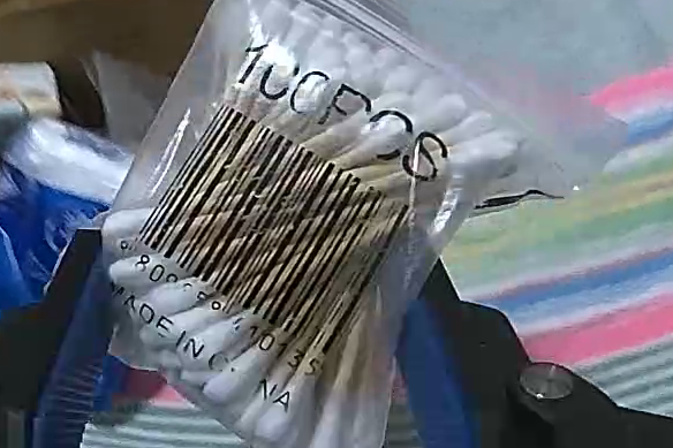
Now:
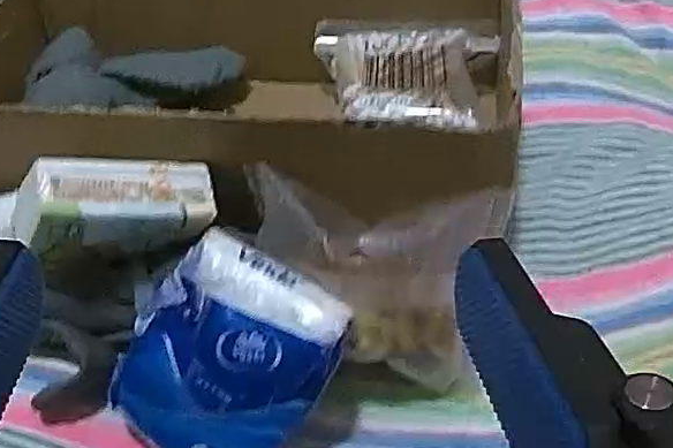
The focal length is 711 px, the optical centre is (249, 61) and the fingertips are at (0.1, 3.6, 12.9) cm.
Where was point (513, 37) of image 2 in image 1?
out of view
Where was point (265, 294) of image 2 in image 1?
[88, 170]
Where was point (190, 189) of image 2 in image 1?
[32, 88]
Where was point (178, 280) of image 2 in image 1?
[6, 170]
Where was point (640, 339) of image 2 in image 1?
[556, 194]
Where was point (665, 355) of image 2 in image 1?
[589, 205]
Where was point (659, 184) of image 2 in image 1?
[571, 35]
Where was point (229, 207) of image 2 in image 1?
[75, 102]
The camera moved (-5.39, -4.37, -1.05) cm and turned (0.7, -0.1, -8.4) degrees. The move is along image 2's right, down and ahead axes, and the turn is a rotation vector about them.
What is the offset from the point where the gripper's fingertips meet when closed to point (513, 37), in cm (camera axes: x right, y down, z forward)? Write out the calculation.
Same point in image 1: out of view, so can't triangulate
Depth by eye ≈ 25.6 cm
Right of the camera ≈ 10.0 cm
Down from the camera ≈ -0.9 cm
From the fingertips = (right, down, depth) - fingertips = (10.0, -0.9, 25.6) - (0.1, 3.6, 12.9) = (9.9, -4.5, 12.7) cm
Between the fingers? no
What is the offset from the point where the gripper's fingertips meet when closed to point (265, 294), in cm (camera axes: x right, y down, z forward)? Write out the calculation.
Same point in image 1: (88, 170)
Lens distortion: small
Without the rotation = (88, 170) rotated by (-0.7, 0.1, 8.4) degrees = (74, 154)
Disparity in x = 74 - 265 = -191 px
Pixels from centre = 74 - 249 = -175 px
Depth = (focal length * move right - pixels from centre * move ahead) / disparity = (711 * (-5.39) - (-175) * (-1.05)) / (-191) = (-3832.29 - 183.75) / (-191) = -4016.04 / (-191) = 21.0 cm
Right of the camera ≈ 0.5 cm
Down from the camera ≈ 7.1 cm
From the fingertips = (right, down, depth) - fingertips = (0.5, 7.1, 21.0) - (0.1, 3.6, 12.9) = (0.4, 3.5, 8.1) cm
Between the fingers? no
